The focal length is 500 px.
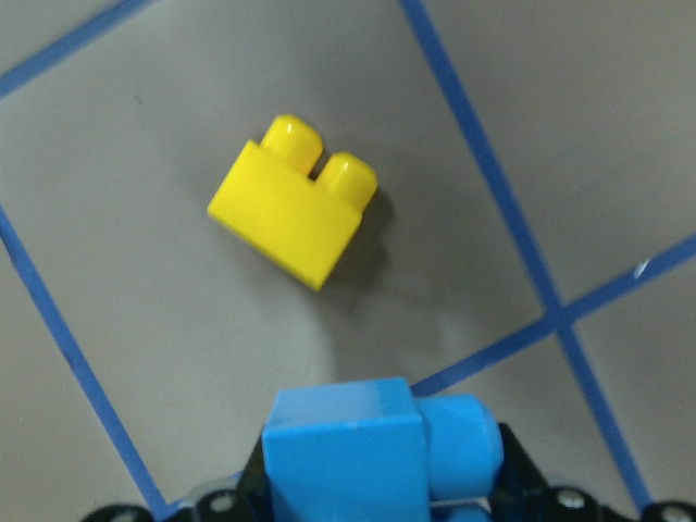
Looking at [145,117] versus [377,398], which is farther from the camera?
[145,117]

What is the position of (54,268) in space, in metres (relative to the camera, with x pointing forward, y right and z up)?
(0.269, -0.158, -0.003)

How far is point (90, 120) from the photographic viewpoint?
0.261 metres

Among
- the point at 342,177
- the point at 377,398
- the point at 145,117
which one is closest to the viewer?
the point at 377,398

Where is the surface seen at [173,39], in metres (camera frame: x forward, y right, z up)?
(0.256, -0.090, 0.114)

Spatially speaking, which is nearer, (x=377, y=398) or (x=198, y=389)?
(x=377, y=398)

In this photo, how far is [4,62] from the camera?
26.0 centimetres

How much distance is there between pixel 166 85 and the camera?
0.258 metres

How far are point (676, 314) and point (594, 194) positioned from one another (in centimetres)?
7.7

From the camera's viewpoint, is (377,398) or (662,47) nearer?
(377,398)

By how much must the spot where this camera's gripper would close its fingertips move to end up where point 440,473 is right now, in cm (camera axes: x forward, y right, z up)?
(-3.8, 0.9, 0.7)

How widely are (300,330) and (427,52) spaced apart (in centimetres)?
15.6

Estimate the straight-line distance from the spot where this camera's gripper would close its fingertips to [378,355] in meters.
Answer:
0.108

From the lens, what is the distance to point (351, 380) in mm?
270

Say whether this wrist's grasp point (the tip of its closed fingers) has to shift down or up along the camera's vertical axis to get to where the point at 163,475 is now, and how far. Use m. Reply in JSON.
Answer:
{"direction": "down", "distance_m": 0.060}

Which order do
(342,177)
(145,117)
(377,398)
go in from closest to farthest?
(377,398), (342,177), (145,117)

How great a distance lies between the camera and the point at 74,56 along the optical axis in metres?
0.258

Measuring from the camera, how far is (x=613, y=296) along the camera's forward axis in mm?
260

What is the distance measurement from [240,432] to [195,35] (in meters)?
0.209

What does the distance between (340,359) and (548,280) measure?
116 mm

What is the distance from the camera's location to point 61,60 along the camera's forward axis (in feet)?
0.847

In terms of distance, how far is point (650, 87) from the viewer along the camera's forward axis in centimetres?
25.0

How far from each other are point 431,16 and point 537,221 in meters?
0.115

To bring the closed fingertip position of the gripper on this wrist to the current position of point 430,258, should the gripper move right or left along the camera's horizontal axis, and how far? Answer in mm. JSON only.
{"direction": "right", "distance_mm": 29}

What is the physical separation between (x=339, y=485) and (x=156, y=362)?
18.6 cm

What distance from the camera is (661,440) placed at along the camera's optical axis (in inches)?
10.53

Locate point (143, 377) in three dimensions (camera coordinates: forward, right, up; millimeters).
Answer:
(273, -112, -62)
